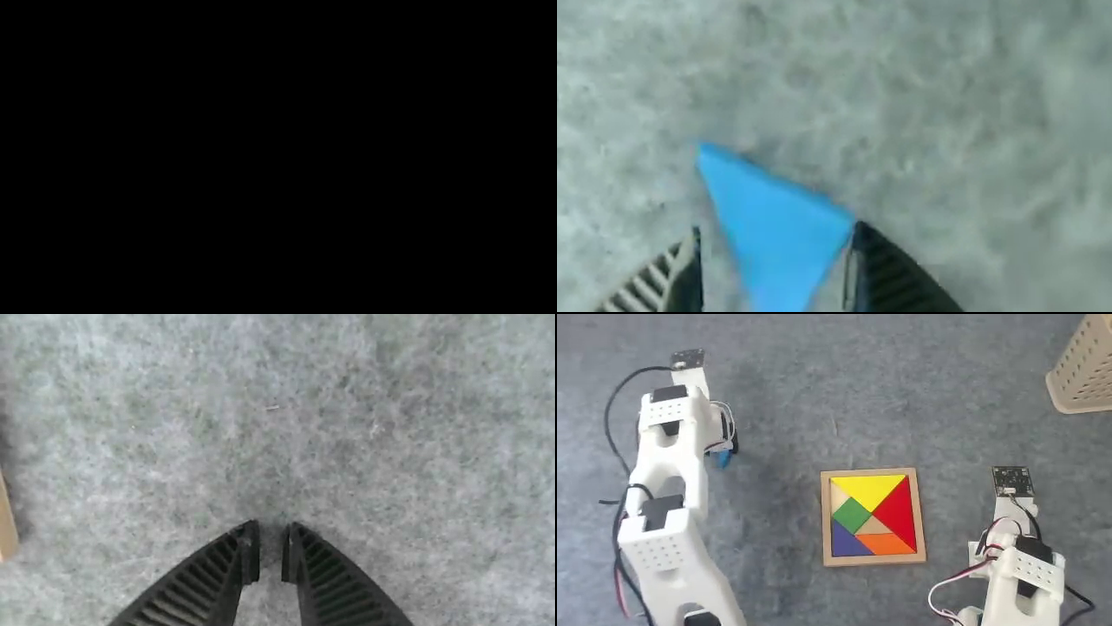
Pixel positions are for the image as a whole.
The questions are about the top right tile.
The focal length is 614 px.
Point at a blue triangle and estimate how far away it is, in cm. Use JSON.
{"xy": [773, 225], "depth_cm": 11.6}
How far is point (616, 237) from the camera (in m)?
0.119
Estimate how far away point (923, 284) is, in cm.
10.7
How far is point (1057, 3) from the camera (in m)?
0.107
